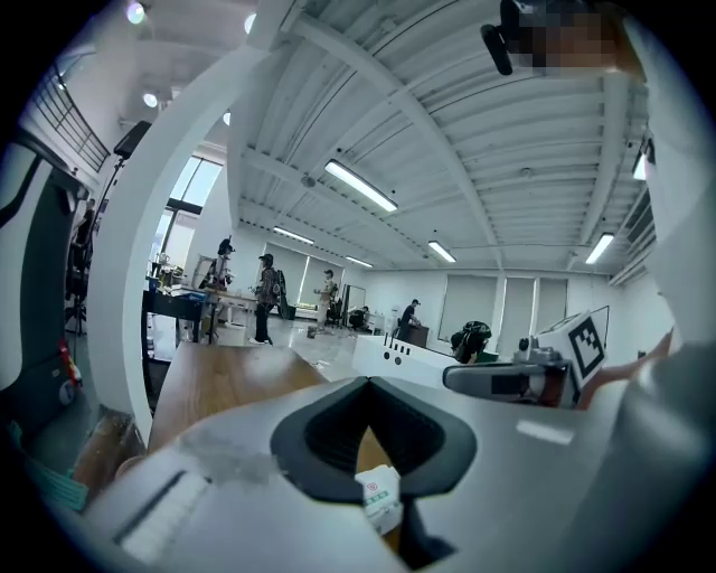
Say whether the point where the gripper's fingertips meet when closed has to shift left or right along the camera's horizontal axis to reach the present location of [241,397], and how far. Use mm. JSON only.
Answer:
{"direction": "left", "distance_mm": 377}

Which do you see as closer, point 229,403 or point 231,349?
point 229,403

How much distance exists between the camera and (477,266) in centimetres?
413.7

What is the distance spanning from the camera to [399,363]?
211.5 cm

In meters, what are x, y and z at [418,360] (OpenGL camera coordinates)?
(0.695, -0.866, -1.945)

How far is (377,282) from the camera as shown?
550.2 cm

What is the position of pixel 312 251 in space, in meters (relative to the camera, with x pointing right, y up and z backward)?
(-1.494, 1.190, -4.879)

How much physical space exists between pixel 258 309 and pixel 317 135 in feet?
8.747

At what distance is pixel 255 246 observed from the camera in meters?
4.663

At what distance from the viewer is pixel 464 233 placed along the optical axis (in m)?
3.140

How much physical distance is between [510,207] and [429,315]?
3.317 metres

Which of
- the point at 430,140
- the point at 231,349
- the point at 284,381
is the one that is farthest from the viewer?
the point at 430,140

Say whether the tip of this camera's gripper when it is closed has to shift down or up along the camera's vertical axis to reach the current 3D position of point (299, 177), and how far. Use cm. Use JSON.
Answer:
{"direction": "up", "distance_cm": 182.2}

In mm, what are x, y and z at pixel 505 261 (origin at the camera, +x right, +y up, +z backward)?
(3713, 774, -3616)

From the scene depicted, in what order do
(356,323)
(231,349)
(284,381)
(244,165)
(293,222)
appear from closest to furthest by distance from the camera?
(284,381)
(231,349)
(244,165)
(293,222)
(356,323)

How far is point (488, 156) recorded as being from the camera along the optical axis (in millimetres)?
1326

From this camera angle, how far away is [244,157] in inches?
68.73

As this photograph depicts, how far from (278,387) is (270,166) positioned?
284.0cm

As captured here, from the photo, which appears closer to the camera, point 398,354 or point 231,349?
point 231,349

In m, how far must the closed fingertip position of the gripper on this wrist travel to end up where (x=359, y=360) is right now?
2.718

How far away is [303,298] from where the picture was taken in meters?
4.873

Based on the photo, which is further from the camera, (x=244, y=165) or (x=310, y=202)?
(x=310, y=202)

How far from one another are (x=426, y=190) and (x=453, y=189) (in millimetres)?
396

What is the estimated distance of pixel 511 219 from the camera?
2.215 metres

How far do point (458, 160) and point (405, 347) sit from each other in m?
2.400

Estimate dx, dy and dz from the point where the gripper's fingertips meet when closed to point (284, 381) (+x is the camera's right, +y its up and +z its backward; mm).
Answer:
(-312, -299, -471)

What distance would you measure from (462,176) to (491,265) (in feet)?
10.842
